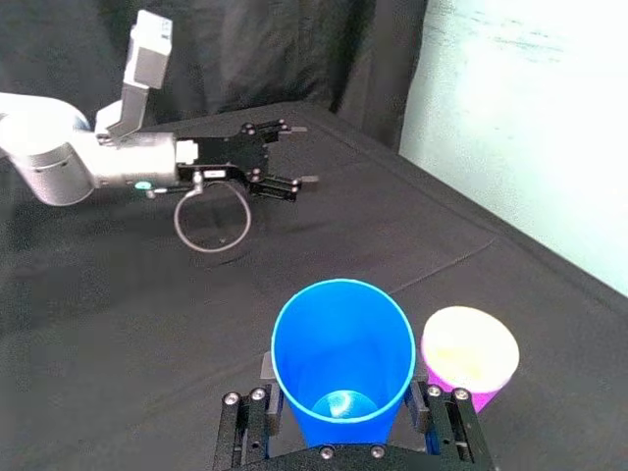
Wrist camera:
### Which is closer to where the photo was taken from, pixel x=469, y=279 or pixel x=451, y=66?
Pixel x=469, y=279 is nearer.

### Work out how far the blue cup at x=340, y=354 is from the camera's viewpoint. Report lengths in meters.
0.194 meters, roughly.

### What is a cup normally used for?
A cup is normally used for holding drinks.

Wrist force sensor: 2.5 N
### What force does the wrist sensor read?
It reads 2.5 N.

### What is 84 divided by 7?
84 divided by 7 is 12.

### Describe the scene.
Two open containers stand close together at the bottom of the view, near a black gripper. A silver and white robot arm with its own black gripper reaches in from the left. Dark fabric covers the surface and the back, and a pale panel stands on the right.

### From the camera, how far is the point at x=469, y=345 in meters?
Maybe 0.273 meters.

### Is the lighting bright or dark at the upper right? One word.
Bright

